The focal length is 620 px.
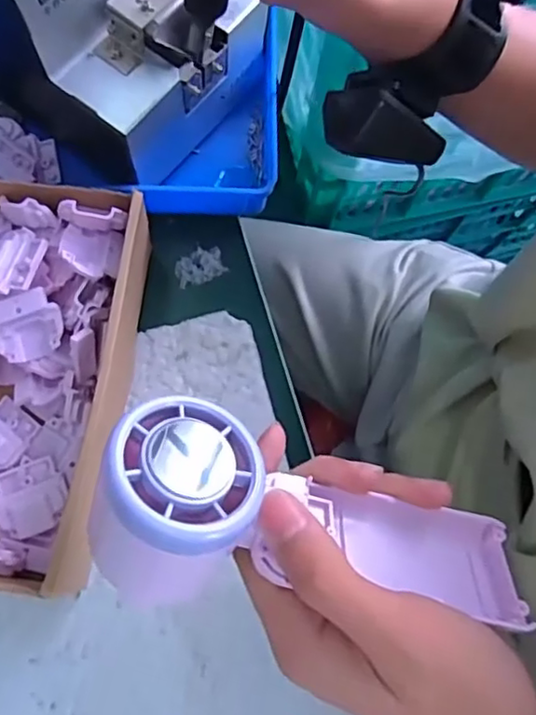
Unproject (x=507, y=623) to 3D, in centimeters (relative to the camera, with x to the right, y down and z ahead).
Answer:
(8.4, 9.3, 25.1)

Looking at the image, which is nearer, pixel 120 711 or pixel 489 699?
pixel 489 699

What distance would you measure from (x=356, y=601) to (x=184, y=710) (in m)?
0.163

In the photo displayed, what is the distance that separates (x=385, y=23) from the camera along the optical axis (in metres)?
0.247

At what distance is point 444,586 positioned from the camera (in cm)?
25.8

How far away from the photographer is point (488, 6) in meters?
0.261

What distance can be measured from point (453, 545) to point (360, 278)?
1.046ft

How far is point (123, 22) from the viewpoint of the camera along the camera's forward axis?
0.944 feet

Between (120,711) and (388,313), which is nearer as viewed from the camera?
(120,711)

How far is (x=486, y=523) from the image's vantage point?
0.277 m

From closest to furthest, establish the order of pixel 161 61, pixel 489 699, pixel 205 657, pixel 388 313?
1. pixel 489 699
2. pixel 161 61
3. pixel 205 657
4. pixel 388 313

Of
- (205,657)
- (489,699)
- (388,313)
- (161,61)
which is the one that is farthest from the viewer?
(388,313)

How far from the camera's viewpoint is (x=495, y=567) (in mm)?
267

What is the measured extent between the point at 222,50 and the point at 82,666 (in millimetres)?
330

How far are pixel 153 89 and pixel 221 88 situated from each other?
0.068 metres

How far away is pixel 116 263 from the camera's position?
0.316 metres

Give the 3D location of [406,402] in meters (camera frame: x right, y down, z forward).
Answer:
(0.106, 0.030, 0.509)

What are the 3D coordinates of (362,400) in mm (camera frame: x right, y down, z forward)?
(77, 31, 550)

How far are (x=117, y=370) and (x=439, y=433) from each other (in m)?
0.240

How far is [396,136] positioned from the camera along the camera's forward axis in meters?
0.296

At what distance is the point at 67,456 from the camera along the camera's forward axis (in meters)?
0.325

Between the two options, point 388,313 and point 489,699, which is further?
point 388,313

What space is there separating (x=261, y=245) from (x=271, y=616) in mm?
388
